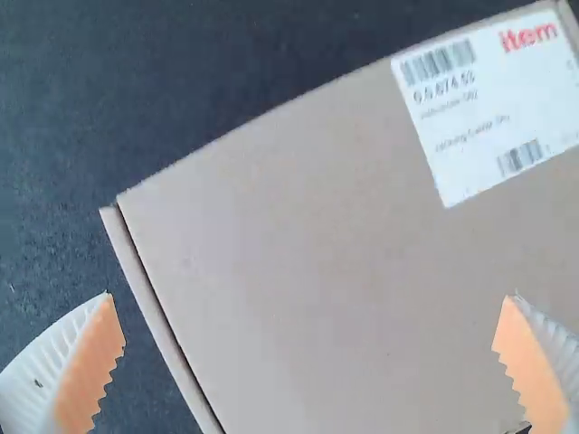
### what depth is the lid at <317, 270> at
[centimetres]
The depth is 14.8 cm.

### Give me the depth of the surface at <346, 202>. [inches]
Somewhere near 5.8 in.

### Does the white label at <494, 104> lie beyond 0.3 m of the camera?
Nope

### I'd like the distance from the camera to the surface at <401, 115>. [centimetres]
Its depth is about 14.5 cm.

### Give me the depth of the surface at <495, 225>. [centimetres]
Close to 14.7 cm.

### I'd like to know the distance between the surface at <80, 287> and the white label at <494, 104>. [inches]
Just about 8.4 in.

